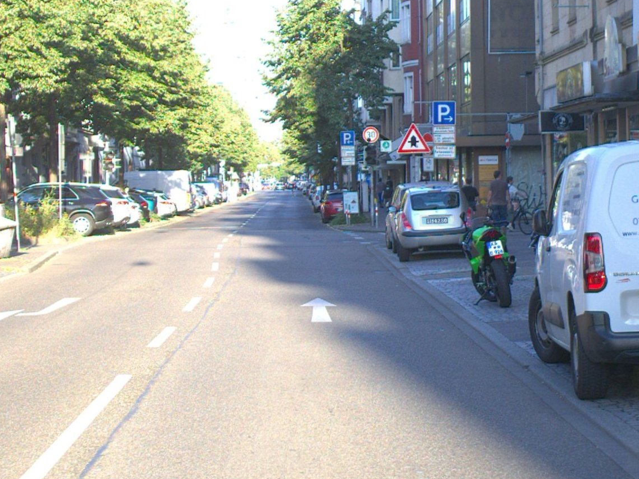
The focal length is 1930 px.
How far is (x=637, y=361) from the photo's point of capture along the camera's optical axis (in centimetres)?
1320

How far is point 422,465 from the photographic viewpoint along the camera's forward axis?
10893mm

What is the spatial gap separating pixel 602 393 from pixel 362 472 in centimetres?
341

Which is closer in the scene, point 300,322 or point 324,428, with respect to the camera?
point 324,428

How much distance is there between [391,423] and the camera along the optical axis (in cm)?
1286

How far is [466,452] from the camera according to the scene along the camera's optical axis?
1139 centimetres

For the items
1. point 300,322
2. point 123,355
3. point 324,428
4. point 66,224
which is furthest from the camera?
point 66,224

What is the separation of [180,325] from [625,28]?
20.0 meters

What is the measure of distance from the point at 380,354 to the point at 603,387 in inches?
192

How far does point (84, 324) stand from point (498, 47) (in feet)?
160

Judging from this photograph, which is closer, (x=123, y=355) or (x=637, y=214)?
(x=637, y=214)

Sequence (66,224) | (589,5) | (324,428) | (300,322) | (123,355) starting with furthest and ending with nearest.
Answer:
(66,224) → (589,5) → (300,322) → (123,355) → (324,428)

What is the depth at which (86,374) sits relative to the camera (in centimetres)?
1597

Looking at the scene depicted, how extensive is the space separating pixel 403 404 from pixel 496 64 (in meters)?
56.4

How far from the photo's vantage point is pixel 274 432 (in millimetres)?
12335

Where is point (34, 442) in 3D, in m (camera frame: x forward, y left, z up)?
(11.84, 1.75, -1.23)

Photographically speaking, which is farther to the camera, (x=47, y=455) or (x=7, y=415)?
(x=7, y=415)

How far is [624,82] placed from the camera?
113 ft

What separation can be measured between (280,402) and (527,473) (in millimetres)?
3687

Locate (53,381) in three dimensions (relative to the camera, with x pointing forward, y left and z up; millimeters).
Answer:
(15402, 2125, -1126)

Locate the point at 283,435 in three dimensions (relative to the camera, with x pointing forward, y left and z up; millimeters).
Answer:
(12173, 225, -1227)

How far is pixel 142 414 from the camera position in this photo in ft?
43.5

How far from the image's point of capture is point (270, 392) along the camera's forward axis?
578 inches
